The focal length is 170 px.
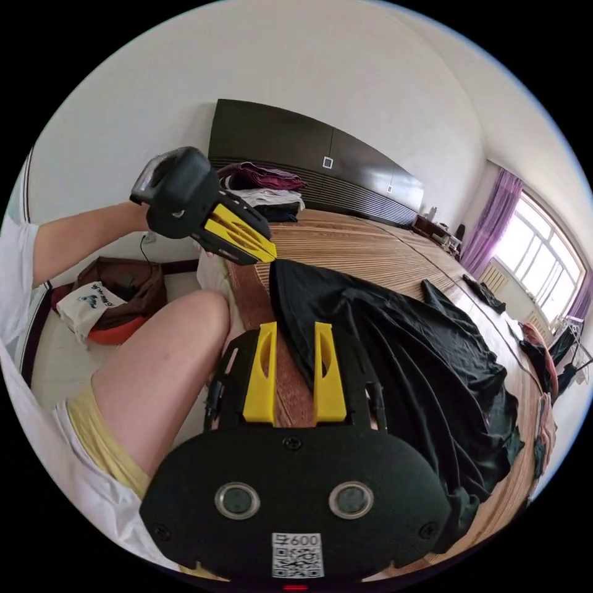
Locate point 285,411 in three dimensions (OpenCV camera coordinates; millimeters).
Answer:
(-15, 155, 225)

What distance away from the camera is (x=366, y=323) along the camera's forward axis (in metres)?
0.382

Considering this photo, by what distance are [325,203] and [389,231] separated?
1.889 ft

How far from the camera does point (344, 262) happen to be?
0.595m

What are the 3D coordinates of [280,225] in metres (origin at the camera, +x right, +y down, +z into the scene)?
(-0.069, -0.343, 0.722)

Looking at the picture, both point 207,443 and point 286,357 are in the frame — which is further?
point 286,357

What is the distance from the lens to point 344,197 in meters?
1.336

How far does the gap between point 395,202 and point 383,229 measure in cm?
77.5

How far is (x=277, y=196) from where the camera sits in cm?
67.4

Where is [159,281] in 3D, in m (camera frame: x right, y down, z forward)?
(-0.914, -0.145, 0.961)

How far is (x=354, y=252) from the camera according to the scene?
26.96 inches

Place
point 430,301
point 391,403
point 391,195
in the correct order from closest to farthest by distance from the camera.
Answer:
point 391,403, point 430,301, point 391,195

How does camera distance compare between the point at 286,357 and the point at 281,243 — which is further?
the point at 281,243

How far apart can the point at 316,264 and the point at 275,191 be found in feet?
1.335

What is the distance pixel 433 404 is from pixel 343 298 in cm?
30.8

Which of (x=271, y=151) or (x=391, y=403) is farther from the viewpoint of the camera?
(x=271, y=151)

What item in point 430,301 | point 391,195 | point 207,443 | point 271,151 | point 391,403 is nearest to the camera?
point 207,443

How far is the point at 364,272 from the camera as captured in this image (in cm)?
57.7

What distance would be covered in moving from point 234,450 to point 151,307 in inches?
45.98

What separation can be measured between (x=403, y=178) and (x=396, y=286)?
180.2 cm

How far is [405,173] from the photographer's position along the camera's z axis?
4.626 ft

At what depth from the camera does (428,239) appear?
1.755 meters

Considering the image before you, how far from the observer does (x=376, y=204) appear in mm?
1516
